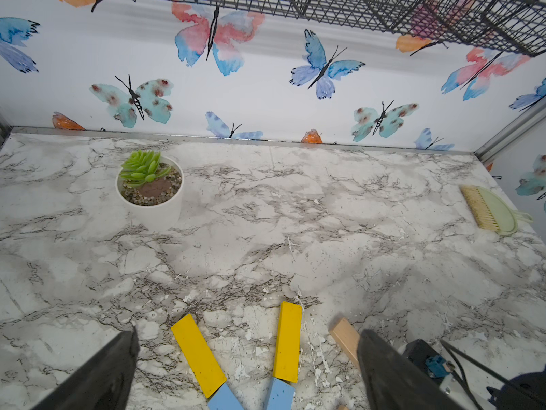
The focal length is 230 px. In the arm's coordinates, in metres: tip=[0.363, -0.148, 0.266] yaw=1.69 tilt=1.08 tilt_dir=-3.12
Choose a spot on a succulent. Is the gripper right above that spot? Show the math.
Succulent: pixel (149, 191)
Going straight down, the gripper lands at: (209, 364)
Gap right in the image ≈ -0.101 m
Gap up in the image ≈ 0.187 m
Image right, in the arm's axes = (cos(yaw), sin(yaw)) = (cos(1.69), sin(1.69)) = (-0.119, 0.993)
Image up, in the arm's axes = (-sin(yaw), cos(yaw)) = (-0.993, -0.119)
Move = gap right · image right + gap up · image up = -0.101 · (-0.119, 0.993) + 0.187 · (-0.993, -0.119) = (-0.174, -0.123) m
New position = tip + move = (0.363, -0.148) + (-0.174, -0.123) = (0.189, -0.271) m
Distance to move = √((-0.174)² + (-0.123)²) = 0.213 m
Lined up (within 0.02 m)? 0.213 ≥ 0.02, so no
